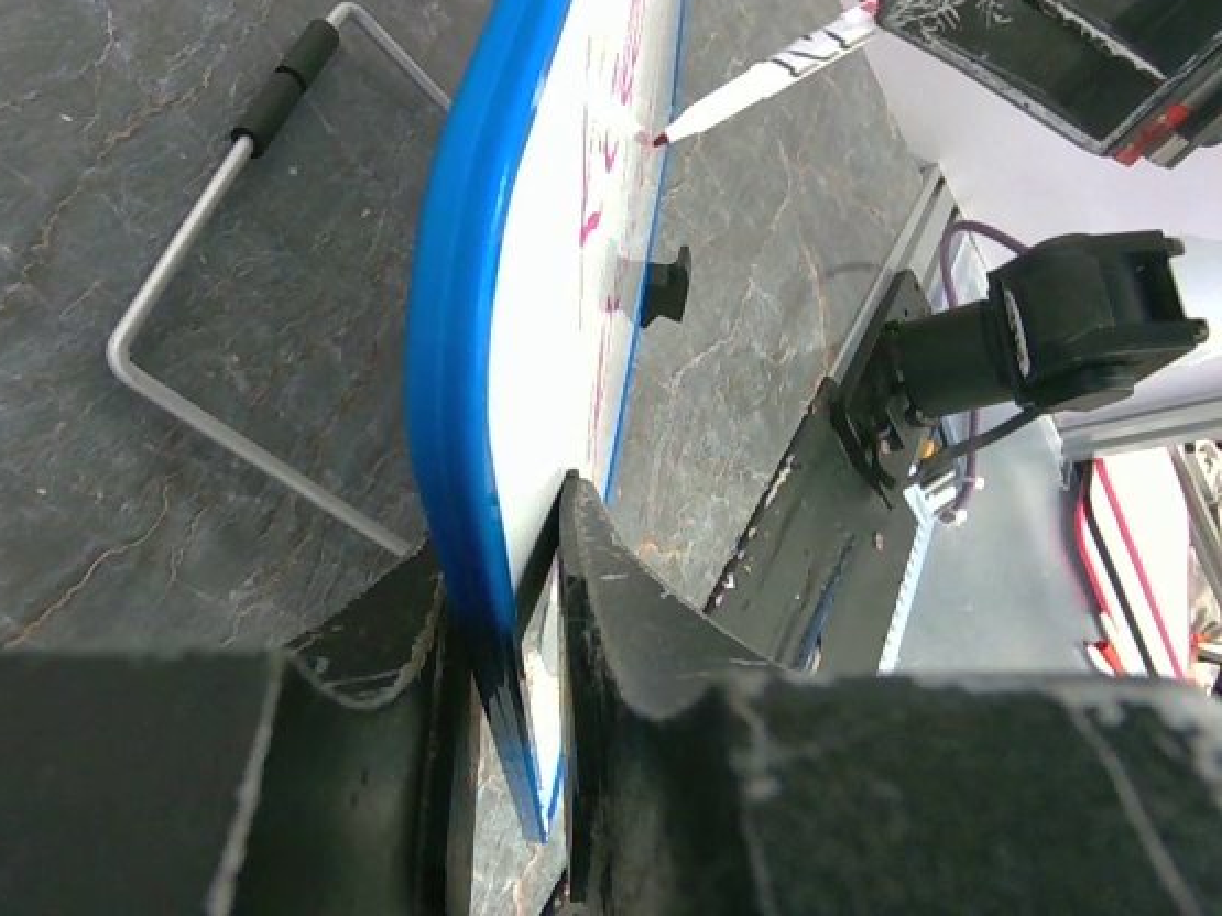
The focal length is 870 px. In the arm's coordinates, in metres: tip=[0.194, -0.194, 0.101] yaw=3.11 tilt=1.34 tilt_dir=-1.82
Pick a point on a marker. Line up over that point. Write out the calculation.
Marker: at (857, 18)
Going straight down, the gripper lands at: (260, 578)
Error right in the image ≈ 0.089 m
Error up in the image ≈ 0.141 m
Image right, in the arm's axes = (cos(yaw), sin(yaw)) = (cos(3.11), sin(3.11)) = (-1.000, 0.032)
Image up, in the arm's axes = (-sin(yaw), cos(yaw)) = (-0.032, -1.000)
Move = error right × image right + error up × image up = 0.089 × (-1.000, 0.032) + 0.141 × (-0.032, -1.000) = (-0.094, -0.138) m
Target = tip + move = (0.194, -0.194) + (-0.094, -0.138) = (0.100, -0.332) m
Distance to move = √((-0.094)² + (-0.138)²) = 0.167 m
Lined up already (within 0.02 m)? 0.167 ≥ 0.02, so no
